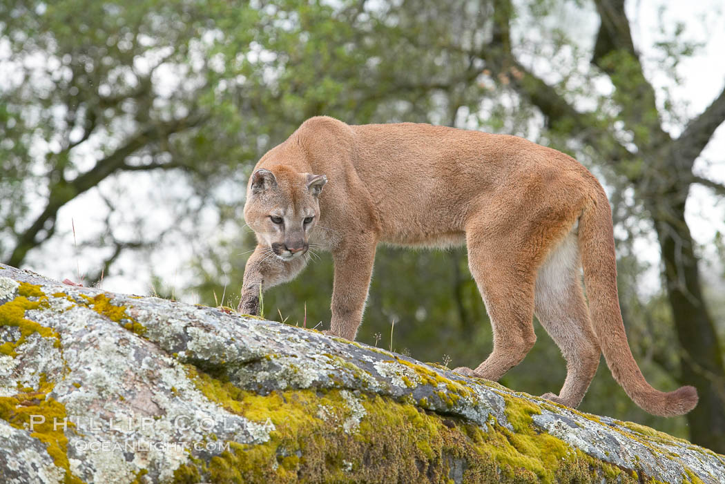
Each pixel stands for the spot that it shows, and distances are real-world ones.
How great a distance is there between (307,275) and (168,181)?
434 cm

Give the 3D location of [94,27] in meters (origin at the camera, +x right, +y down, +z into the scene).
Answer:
(-5.22, -4.18, 29.20)

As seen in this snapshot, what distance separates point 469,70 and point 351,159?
46.4ft

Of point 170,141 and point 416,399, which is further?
point 170,141

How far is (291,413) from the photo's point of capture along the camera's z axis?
623 cm

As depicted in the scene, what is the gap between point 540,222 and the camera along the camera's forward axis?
1190 centimetres

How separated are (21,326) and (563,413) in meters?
3.75

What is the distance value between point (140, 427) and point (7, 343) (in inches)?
33.4

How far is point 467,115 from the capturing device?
25453 mm

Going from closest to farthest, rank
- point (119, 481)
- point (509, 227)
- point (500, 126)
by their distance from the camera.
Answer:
point (119, 481)
point (509, 227)
point (500, 126)

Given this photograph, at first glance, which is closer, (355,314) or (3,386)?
(3,386)

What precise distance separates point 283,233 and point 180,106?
65.1ft

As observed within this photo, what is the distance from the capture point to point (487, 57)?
26.7 meters

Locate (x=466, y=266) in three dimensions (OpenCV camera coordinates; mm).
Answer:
(1717, 411, 24719)

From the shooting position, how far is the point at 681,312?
2770 centimetres

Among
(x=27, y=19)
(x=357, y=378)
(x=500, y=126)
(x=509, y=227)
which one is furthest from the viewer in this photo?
(x=27, y=19)

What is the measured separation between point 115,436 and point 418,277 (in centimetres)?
3076

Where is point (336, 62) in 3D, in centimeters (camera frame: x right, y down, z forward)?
(-44, -305, 2539)

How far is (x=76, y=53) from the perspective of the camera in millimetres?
29875

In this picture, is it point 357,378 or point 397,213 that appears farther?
point 397,213

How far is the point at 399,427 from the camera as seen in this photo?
22.2 ft

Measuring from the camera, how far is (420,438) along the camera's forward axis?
687cm

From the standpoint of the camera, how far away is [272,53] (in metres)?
24.1
